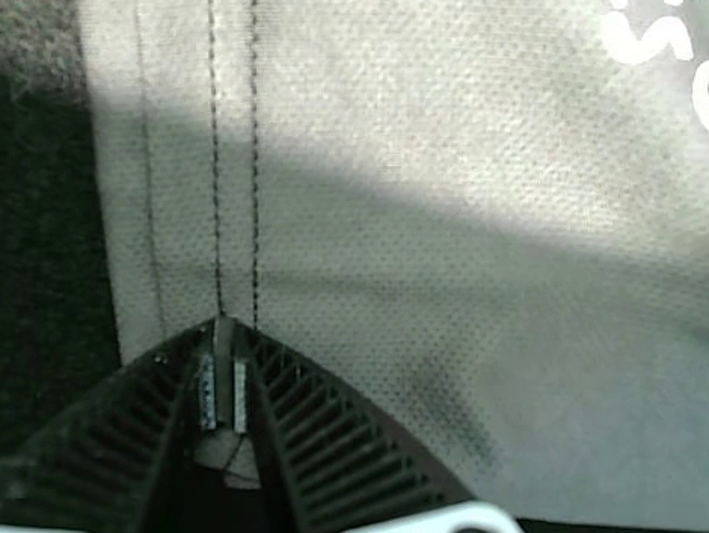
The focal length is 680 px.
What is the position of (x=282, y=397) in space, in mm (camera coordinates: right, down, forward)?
(-11, 20, 105)

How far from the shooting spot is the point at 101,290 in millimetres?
124

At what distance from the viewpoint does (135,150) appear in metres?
0.117

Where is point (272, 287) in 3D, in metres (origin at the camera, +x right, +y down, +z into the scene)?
(-0.015, 0.004, 0.127)

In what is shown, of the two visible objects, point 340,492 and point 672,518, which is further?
point 672,518

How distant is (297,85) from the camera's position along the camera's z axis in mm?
119

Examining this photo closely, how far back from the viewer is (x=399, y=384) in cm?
13.5

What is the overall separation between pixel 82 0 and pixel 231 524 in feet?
0.336

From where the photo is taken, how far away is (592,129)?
0.130 meters

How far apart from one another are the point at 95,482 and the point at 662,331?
0.358 feet

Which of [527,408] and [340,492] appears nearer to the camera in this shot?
[340,492]

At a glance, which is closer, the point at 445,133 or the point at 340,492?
the point at 340,492

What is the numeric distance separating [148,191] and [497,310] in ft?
0.226

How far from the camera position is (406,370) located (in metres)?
0.134

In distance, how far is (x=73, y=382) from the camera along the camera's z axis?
0.421 ft

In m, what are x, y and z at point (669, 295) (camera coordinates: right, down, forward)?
(0.060, 0.005, 0.139)

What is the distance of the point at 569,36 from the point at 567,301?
0.049 m

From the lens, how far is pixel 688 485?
0.150 m

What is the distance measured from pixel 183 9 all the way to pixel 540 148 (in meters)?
0.069

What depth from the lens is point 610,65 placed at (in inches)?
5.02

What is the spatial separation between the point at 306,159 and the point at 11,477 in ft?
0.225
